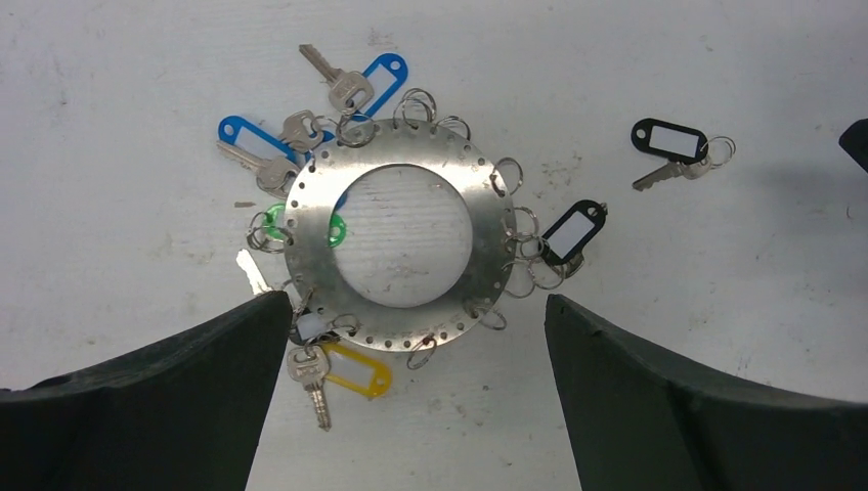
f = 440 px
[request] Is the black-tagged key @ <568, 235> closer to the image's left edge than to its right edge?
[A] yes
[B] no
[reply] [B] no
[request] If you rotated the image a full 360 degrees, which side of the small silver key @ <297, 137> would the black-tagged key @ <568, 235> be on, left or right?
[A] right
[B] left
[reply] [A] right
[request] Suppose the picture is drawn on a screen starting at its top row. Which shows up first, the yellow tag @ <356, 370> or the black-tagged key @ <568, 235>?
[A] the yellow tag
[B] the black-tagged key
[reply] [B] the black-tagged key
